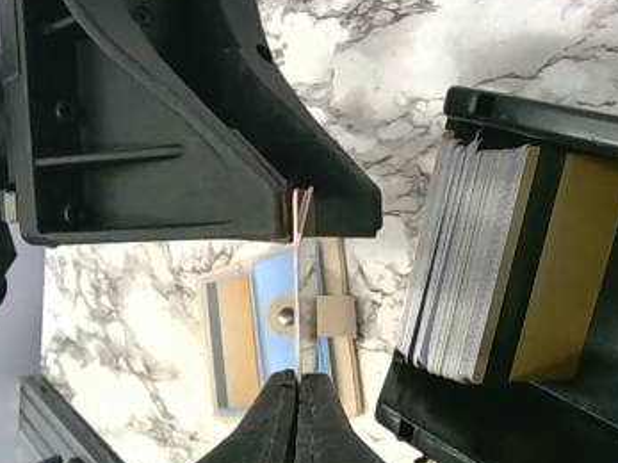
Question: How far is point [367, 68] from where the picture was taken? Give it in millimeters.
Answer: Estimated at 376 mm.

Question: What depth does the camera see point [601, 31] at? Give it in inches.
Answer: The camera is 10.6 in from point [601, 31].

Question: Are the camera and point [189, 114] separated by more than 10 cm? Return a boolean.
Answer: true

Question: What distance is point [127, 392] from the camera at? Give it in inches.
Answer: 24.4 in, roughly.

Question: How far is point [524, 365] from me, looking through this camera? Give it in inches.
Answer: The camera is 9.9 in from point [524, 365].

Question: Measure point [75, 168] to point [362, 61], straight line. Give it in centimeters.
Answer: My estimate is 20.9 cm.

